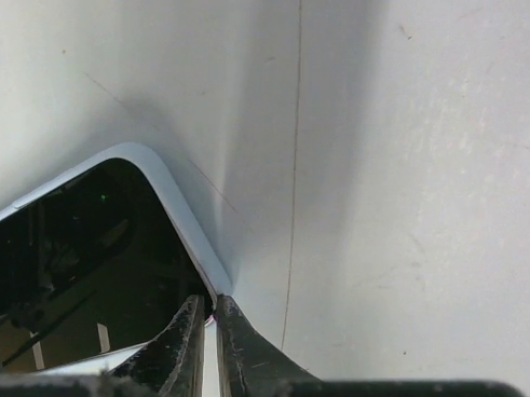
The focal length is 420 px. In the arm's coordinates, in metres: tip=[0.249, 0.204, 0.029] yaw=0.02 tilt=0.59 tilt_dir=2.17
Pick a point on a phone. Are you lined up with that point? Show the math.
Phone: at (82, 270)
Where the gripper would land: (212, 291)
Error right in the picture ≈ -0.056 m
Error up in the picture ≈ 0.000 m
Picture right, in the arm's axes = (cos(yaw), sin(yaw)) = (cos(0.02), sin(0.02)) = (1.000, 0.020)
Picture up, in the arm's axes = (-sin(yaw), cos(yaw)) = (-0.020, 1.000)
Move = error right × picture right + error up × picture up = -0.056 × (1.000, 0.020) + 0.000 × (-0.020, 1.000) = (-0.056, -0.001) m
New position = tip + move = (0.249, 0.204) + (-0.056, -0.001) = (0.193, 0.203) m
Distance to move = √((-0.056)² + (-0.001)²) = 0.056 m
Lined up (within 0.02 m)? 0.056 ≥ 0.02, so no
